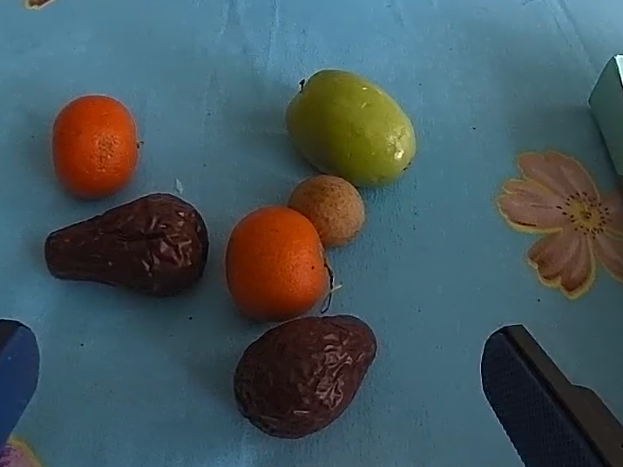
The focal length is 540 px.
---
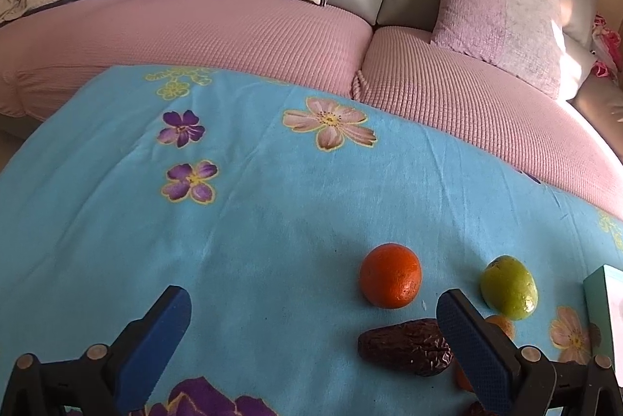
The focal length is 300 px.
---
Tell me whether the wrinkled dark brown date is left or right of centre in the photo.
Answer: right
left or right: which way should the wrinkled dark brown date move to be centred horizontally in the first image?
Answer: right
